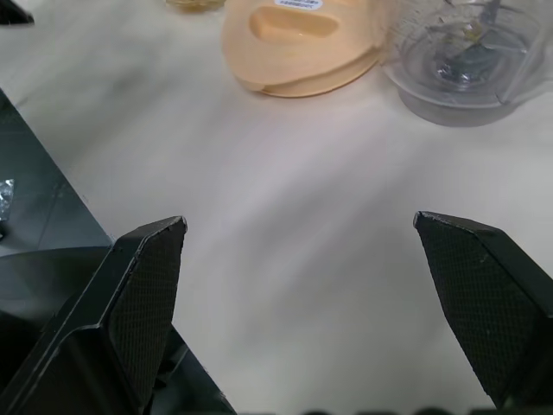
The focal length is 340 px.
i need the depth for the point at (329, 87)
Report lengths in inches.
8.9
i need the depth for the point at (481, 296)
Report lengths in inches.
2.8
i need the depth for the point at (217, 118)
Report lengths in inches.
9.7
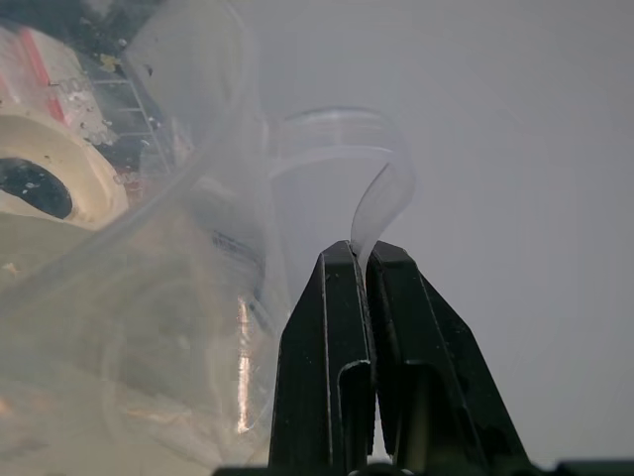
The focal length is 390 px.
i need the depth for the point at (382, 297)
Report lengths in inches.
2.8
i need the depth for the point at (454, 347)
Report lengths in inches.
2.5
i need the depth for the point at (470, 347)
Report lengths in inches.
2.6
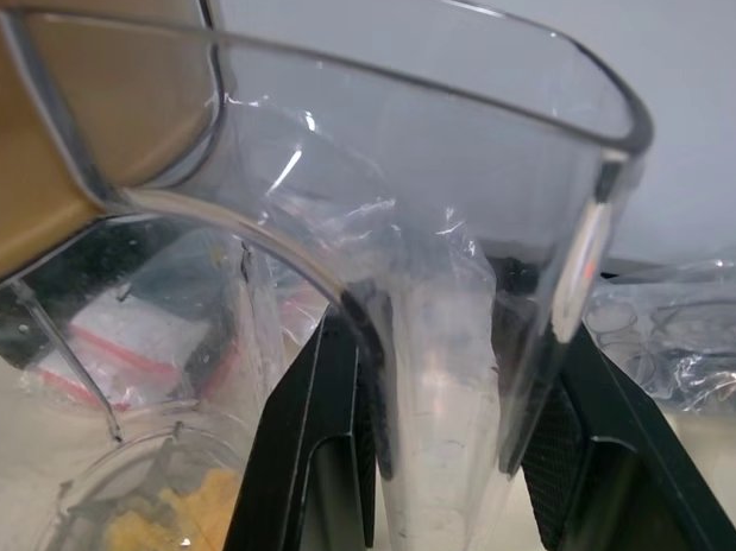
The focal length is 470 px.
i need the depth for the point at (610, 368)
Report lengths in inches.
2.9
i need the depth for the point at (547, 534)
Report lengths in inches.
3.4
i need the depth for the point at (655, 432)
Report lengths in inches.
2.5
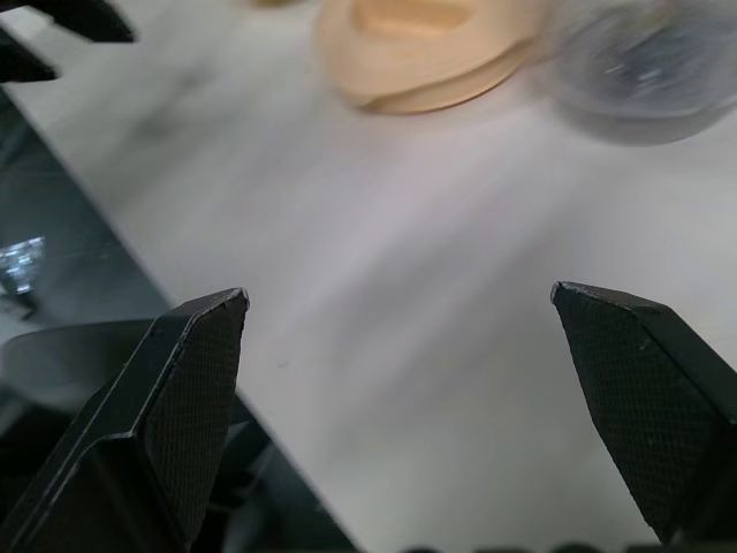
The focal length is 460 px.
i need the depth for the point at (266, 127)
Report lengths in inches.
10.3
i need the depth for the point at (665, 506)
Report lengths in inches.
2.6
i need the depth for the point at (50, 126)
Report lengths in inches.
13.2
